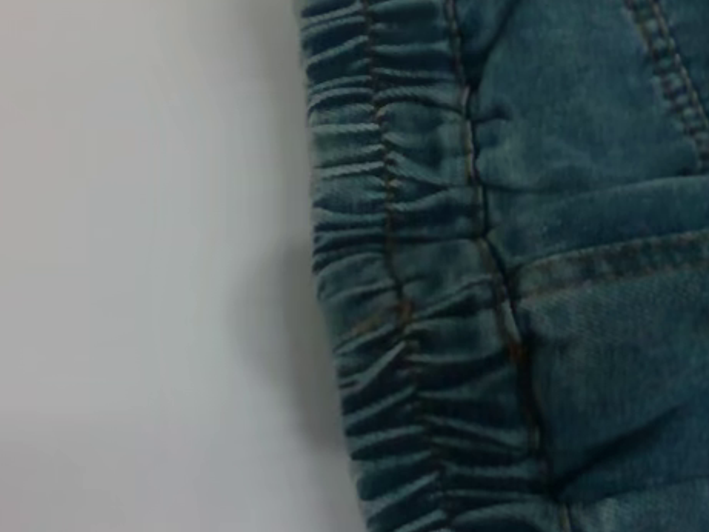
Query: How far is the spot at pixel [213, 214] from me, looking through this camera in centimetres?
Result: 24.3 cm
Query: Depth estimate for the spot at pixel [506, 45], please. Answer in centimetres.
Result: 24.9 cm
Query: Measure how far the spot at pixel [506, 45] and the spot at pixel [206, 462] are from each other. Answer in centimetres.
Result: 13.1 cm
